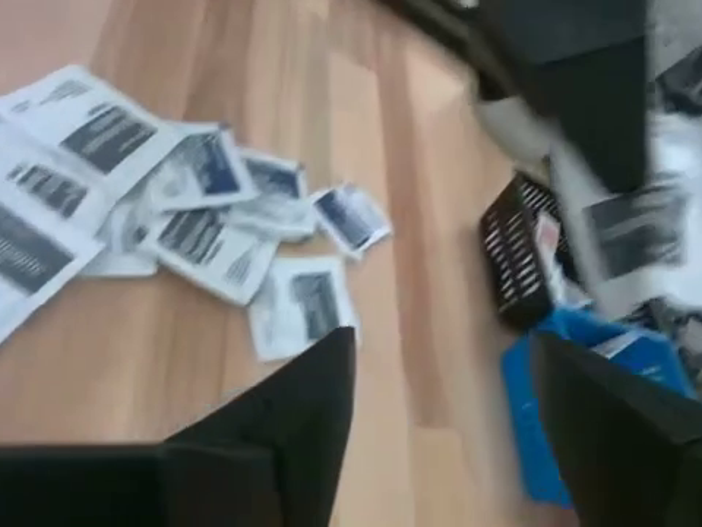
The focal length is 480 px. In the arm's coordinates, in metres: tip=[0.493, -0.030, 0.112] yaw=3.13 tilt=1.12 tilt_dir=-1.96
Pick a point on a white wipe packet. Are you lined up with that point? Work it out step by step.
White wipe packet: pixel (350, 214)
Spot straight below the gripper: (237, 454)
Offset right in the image ≈ 0.037 m
Offset up in the image ≈ 0.143 m
Image right, in the arm's axes = (cos(yaw), sin(yaw)) = (cos(3.13), sin(3.13)) = (-1.000, 0.012)
Image up, in the arm's axes = (-sin(yaw), cos(yaw)) = (-0.012, -1.000)
Move = offset right × image right + offset up × image up = 0.037 × (-1.000, 0.012) + 0.143 × (-0.012, -1.000) = (-0.039, -0.143) m
Goal = tip + move = (0.493, -0.030) + (-0.039, -0.143) = (0.454, -0.173) m
Length of the move = √((-0.039)² + (-0.143)²) = 0.148 m
Lined up (within 0.02 m)? 0.148 ≥ 0.02, so no
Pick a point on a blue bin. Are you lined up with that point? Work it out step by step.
Blue bin: pixel (650, 359)
Spot straight below the gripper: (237, 454)
Offset right in the image ≈ 0.290 m
Offset up in the image ≈ 0.108 m
Image right, in the arm's axes = (cos(yaw), sin(yaw)) = (cos(3.13), sin(3.13)) = (-1.000, 0.012)
Image up, in the arm's axes = (-sin(yaw), cos(yaw)) = (-0.012, -1.000)
Move = offset right × image right + offset up × image up = 0.290 × (-1.000, 0.012) + 0.108 × (-0.012, -1.000) = (-0.291, -0.105) m
Goal = tip + move = (0.493, -0.030) + (-0.291, -0.105) = (0.202, -0.135) m
Length of the move = √((-0.291)² + (-0.105)²) = 0.309 m
Lined up (within 0.02 m)? 0.309 ≥ 0.02, so no
